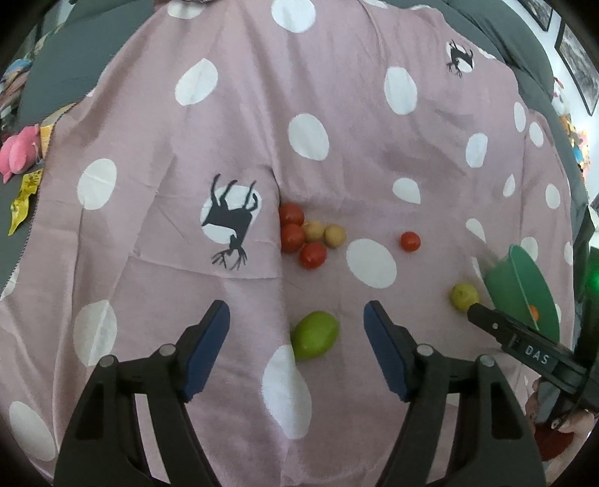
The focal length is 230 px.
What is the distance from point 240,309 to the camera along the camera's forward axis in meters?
0.187

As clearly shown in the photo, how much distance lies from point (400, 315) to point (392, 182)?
229 millimetres

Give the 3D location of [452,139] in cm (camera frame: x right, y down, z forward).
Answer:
(26.1, -18.0, 29.9)

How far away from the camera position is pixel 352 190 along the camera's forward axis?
289mm

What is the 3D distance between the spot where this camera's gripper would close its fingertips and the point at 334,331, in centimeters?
6.3

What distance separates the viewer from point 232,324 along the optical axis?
18.1 cm

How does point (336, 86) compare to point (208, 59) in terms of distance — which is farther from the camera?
point (336, 86)

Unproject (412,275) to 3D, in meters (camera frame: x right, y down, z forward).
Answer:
(0.144, 0.038, 0.267)

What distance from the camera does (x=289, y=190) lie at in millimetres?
260

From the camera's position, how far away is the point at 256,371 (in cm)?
15.8

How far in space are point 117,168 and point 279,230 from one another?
225 mm

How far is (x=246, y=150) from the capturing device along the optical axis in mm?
252

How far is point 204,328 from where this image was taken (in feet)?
0.280

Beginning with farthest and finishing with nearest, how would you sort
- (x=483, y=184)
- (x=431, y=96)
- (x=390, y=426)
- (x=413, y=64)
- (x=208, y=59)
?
(x=483, y=184), (x=431, y=96), (x=413, y=64), (x=208, y=59), (x=390, y=426)

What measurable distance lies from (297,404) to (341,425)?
0.047m

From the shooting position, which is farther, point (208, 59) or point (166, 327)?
point (208, 59)

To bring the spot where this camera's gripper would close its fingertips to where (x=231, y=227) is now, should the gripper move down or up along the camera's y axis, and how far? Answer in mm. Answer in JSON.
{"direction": "up", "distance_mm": 54}

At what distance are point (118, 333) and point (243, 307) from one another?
0.120m

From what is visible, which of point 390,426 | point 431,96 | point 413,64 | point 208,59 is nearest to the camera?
point 390,426

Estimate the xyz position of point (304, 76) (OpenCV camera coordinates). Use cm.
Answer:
(0.7, -22.9, 25.1)

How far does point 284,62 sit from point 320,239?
0.239 metres

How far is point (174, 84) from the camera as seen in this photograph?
216 millimetres

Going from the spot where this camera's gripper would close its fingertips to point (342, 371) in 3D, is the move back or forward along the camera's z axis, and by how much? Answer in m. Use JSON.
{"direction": "forward", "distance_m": 0.043}

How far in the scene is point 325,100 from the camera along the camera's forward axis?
27.6cm

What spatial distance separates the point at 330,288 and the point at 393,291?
0.078 meters

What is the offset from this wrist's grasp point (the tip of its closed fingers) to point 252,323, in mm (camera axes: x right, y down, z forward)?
(-38, 28, 46)

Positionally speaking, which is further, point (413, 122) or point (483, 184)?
point (483, 184)
